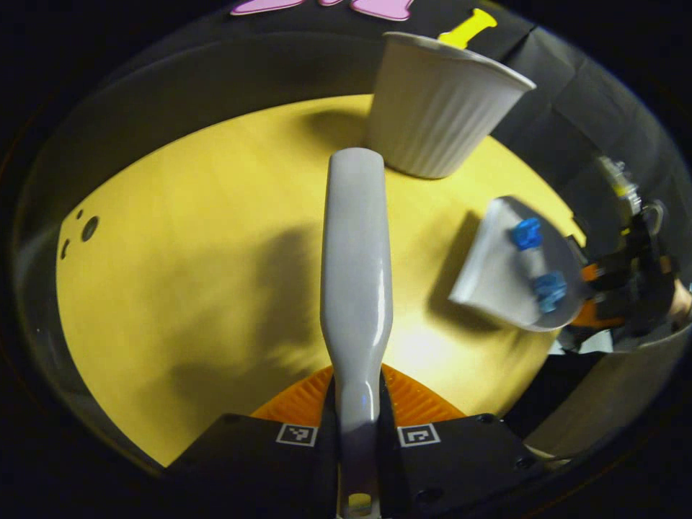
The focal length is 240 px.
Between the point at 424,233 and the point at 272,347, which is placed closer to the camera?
the point at 272,347

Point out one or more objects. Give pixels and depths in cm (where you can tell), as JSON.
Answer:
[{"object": "dustpan", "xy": [511, 270]}, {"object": "tabletop", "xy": [186, 253], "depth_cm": 23.2}, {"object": "garbage bin", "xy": [439, 107], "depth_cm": 21.1}]

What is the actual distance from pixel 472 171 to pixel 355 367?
472mm

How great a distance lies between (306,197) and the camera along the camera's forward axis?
29.1 centimetres

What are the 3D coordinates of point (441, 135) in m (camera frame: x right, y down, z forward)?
(0.129, -0.196, 0.256)

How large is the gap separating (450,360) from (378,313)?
0.183 m

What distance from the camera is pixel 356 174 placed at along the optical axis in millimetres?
126

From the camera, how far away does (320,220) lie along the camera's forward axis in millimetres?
276

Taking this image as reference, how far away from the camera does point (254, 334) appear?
0.206 meters

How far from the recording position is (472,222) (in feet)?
1.049

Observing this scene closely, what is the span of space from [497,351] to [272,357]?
10.42 inches

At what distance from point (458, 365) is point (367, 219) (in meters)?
0.219

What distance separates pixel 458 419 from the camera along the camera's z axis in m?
0.063

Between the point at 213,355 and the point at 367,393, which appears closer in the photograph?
the point at 367,393

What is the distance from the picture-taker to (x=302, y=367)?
0.198m

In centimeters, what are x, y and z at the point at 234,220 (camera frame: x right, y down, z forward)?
(-14.1, -5.5, 26.4)

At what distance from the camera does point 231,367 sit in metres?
0.186

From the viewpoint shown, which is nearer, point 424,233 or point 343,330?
point 343,330
